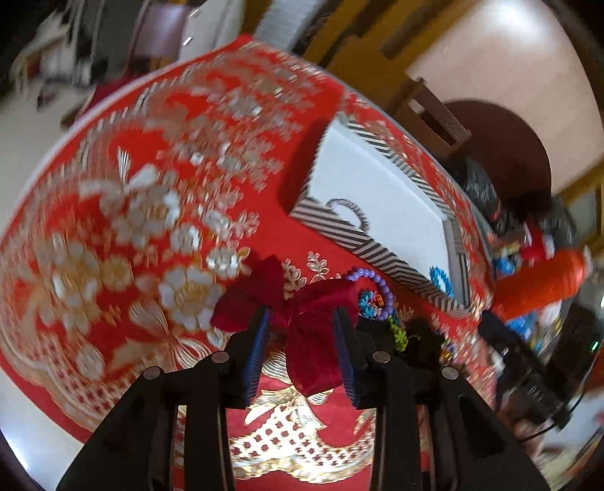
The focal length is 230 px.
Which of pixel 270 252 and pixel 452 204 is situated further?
pixel 452 204

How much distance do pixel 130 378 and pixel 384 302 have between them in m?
0.249

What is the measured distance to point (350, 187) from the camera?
301 millimetres

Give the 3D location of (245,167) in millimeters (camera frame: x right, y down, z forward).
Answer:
(-60, -92, 229)

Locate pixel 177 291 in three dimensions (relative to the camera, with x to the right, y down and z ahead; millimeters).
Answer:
(-92, 28, 152)

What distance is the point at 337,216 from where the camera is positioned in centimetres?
21.8

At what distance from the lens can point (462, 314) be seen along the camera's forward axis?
0.310m

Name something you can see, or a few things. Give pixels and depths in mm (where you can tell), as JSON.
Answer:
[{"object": "orange container", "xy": [540, 283]}, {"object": "worktop", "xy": [113, 211], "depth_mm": 143}, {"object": "dark red velvet bow", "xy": [310, 321], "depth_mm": 150}]

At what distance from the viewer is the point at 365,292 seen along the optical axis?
0.236 meters

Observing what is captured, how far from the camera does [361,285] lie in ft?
0.797

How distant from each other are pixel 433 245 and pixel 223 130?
14.81 inches

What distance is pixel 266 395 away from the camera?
153 millimetres

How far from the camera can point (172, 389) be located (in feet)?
0.203

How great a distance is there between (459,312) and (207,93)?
0.507 m

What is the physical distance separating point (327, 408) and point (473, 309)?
40.4cm

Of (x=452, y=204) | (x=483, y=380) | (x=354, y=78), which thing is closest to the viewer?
(x=483, y=380)

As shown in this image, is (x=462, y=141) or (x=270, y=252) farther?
(x=462, y=141)

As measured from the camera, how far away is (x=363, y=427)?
176 mm
